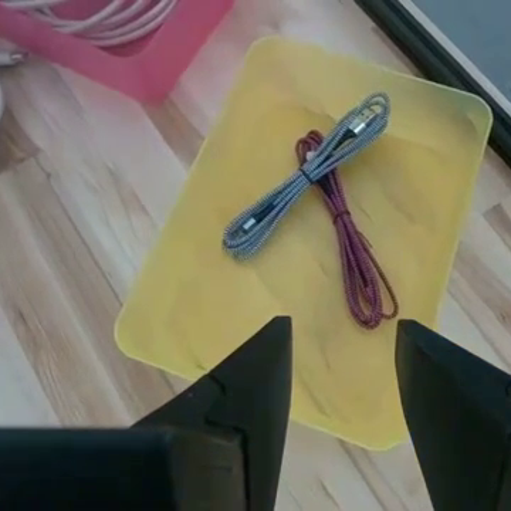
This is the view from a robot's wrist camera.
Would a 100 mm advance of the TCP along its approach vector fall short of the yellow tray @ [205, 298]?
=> yes
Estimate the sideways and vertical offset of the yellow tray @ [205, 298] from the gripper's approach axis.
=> 8.5 cm to the left / 9.7 cm down
